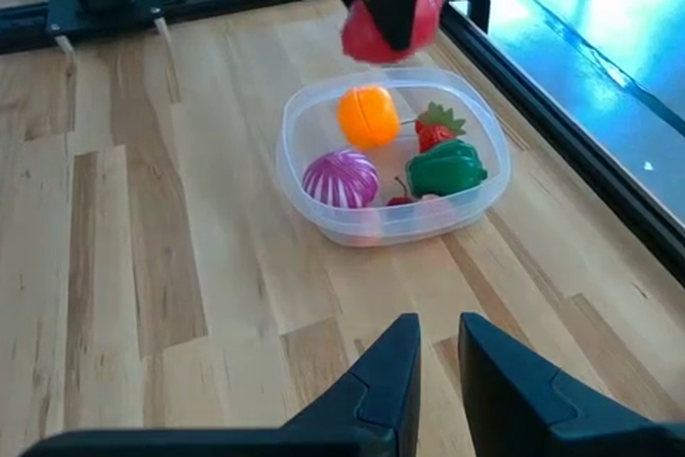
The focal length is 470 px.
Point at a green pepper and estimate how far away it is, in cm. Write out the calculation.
Position in the image: (446, 172)
Edges: (409, 181), (477, 158)
Apparent span = √((477 − 409)² + (181 − 158)²) = 72 px
Real span ≈ 5.5 cm
Distance from the camera = focal length × real span / apparent span = 470 × 5.5 / 72 = 35.9 cm
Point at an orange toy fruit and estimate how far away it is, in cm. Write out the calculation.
Position in the image: (368, 116)
Edges: (358, 86), (375, 145)
Apparent span = √((375 − 358)² + (145 − 86)²) = 61 px
Real span ≈ 5.0 cm
Distance from the camera = focal length × real span / apparent span = 470 × 5.0 / 61 = 38.5 cm
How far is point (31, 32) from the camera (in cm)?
51.4
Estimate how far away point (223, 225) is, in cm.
36.3
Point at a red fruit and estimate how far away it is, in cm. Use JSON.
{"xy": [435, 133], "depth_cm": 37.7}
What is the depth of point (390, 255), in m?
0.35
